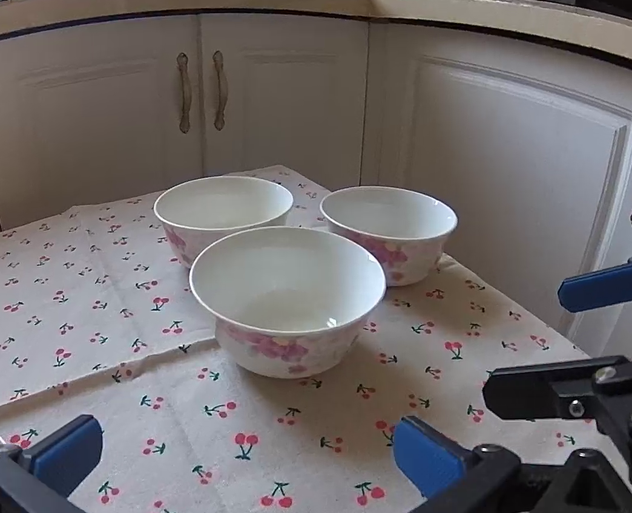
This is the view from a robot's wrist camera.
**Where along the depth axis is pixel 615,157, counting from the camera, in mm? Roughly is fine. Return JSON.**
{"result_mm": 553}

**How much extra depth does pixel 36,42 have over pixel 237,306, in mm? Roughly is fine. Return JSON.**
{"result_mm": 249}

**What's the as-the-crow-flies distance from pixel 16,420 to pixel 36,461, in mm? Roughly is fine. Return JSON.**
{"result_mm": 169}

